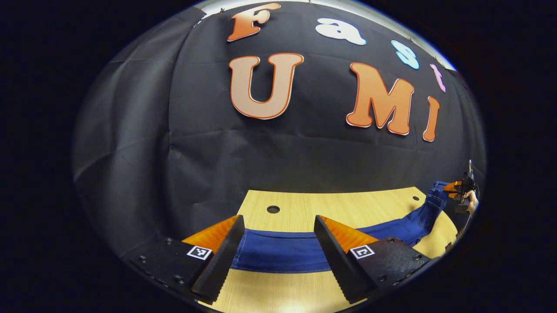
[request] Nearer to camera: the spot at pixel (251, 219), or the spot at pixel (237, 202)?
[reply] Comparing the spot at pixel (251, 219) and the spot at pixel (237, 202), the smaller distance from the camera belongs to the spot at pixel (251, 219).
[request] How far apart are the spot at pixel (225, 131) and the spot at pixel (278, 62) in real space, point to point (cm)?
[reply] The estimated distance from the spot at pixel (278, 62) to the spot at pixel (225, 131) is 17.4 centimetres.
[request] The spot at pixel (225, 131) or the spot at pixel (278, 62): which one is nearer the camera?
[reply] Of the spot at pixel (225, 131) and the spot at pixel (278, 62), the one in front from the camera's view is the spot at pixel (278, 62).
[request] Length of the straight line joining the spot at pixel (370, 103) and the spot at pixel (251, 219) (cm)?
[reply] A straight line from the spot at pixel (370, 103) to the spot at pixel (251, 219) would be 33.3 centimetres long.
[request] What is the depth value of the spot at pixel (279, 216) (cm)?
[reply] The depth at the spot at pixel (279, 216) is 24.9 centimetres.
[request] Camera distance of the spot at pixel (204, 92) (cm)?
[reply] From the lens, the spot at pixel (204, 92) is about 21.2 centimetres away.
